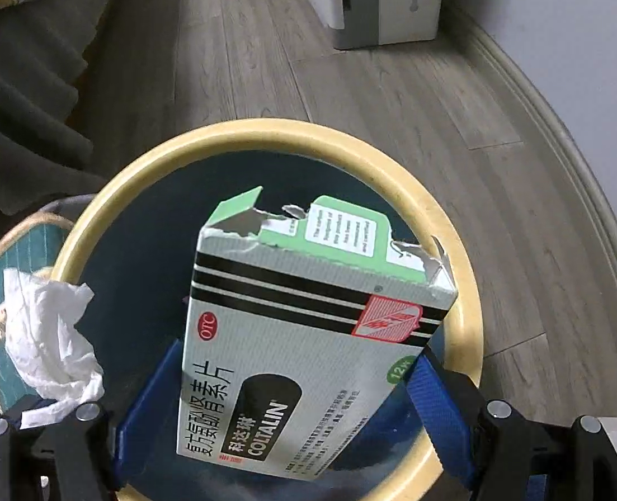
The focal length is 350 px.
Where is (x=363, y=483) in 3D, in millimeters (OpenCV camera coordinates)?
(31, 124, 152)

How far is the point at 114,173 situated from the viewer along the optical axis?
55.5 cm

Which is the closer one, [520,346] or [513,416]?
[513,416]

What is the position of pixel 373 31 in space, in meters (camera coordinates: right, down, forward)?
(0.134, -0.434, 0.576)

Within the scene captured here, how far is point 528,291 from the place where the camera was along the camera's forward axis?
40.8 centimetres

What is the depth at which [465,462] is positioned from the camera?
0.206 ft

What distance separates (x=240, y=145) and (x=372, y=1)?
0.518m

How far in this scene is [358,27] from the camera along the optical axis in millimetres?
561

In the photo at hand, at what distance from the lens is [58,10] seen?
0.420 m

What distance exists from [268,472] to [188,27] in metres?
0.955

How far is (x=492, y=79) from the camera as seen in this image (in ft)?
1.741

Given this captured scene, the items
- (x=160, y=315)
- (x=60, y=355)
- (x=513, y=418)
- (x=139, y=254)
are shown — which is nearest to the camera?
(x=513, y=418)

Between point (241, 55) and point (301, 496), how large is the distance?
2.446 ft

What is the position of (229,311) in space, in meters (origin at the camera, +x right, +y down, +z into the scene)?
(-0.021, 0.016, 0.087)

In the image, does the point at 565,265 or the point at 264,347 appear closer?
the point at 264,347

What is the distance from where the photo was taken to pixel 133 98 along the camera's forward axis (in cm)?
63.4

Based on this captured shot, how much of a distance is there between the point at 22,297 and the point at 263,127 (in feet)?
0.554

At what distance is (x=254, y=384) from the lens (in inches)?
4.02

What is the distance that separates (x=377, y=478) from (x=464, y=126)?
544mm

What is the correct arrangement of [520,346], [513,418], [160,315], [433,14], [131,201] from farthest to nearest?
1. [433,14]
2. [520,346]
3. [160,315]
4. [131,201]
5. [513,418]

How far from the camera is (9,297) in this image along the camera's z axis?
11.4 cm

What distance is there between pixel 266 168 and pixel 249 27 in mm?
664

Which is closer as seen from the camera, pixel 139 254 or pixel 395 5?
pixel 139 254
